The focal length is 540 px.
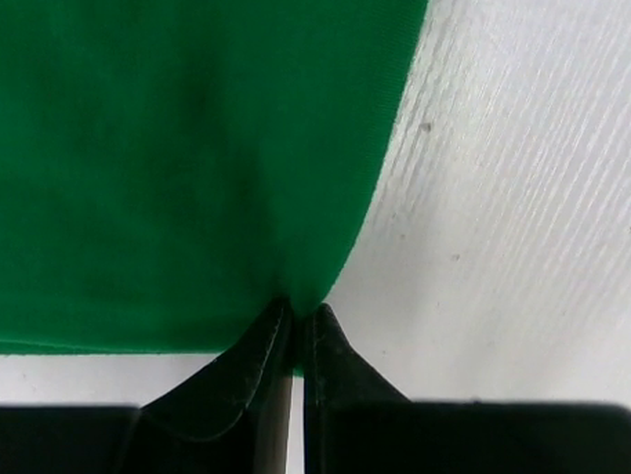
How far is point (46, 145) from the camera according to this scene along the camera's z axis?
12.2 centimetres

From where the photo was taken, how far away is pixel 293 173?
13.1 cm

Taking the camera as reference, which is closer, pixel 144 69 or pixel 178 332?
pixel 144 69

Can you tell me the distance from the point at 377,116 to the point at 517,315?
0.260 ft

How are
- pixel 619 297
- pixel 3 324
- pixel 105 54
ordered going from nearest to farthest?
pixel 105 54
pixel 3 324
pixel 619 297

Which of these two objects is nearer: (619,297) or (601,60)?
(601,60)

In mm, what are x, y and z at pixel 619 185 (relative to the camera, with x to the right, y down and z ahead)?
(85, -14, 150)

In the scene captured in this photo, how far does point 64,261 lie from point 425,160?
0.309 feet

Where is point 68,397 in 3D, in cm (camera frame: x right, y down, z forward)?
(-7.1, 4.6, 15.4)

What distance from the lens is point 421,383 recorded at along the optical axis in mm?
171

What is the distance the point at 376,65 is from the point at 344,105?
0.037 ft

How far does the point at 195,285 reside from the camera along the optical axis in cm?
14.0

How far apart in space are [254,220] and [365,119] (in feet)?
0.119

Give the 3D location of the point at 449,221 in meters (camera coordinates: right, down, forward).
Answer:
(0.037, -0.004, 0.147)

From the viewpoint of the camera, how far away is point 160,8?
11.4 centimetres

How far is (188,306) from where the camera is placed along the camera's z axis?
14.2cm

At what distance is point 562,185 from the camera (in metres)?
0.148

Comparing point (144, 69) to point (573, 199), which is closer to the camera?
point (144, 69)

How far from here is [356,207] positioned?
14.0 cm

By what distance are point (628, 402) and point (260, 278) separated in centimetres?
14.5

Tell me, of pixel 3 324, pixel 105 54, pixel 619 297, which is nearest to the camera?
pixel 105 54

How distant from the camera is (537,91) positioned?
135 mm

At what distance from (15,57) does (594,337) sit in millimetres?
180
